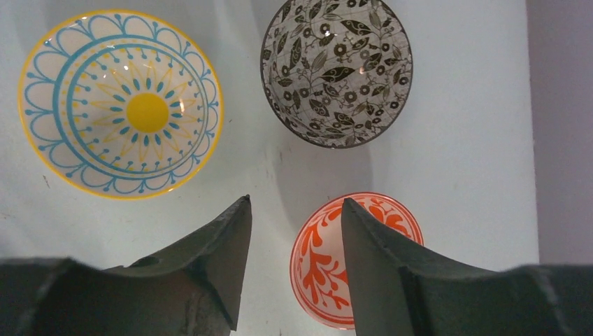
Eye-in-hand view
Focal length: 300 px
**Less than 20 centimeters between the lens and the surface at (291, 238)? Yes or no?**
no

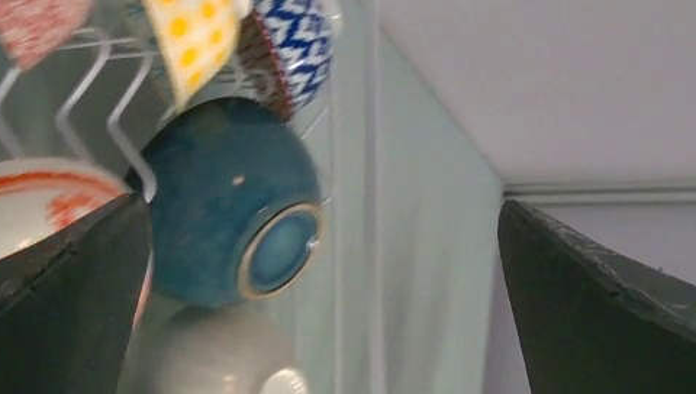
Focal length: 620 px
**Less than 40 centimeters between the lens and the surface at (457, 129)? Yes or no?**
no

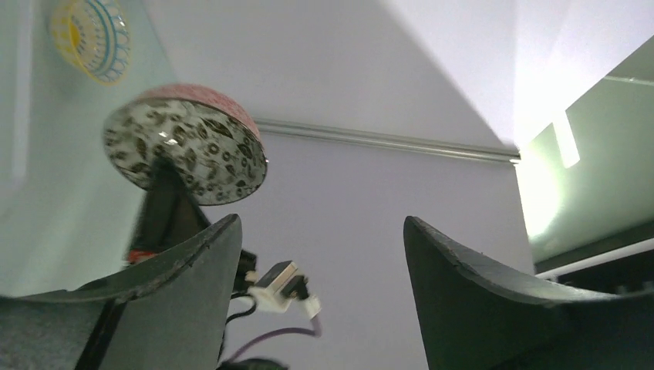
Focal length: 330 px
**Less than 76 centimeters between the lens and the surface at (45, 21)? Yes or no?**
yes

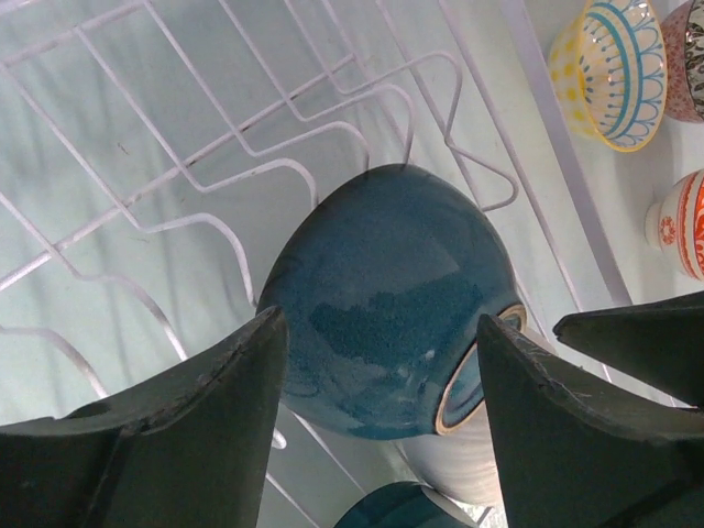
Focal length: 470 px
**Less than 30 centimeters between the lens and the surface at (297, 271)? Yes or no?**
yes

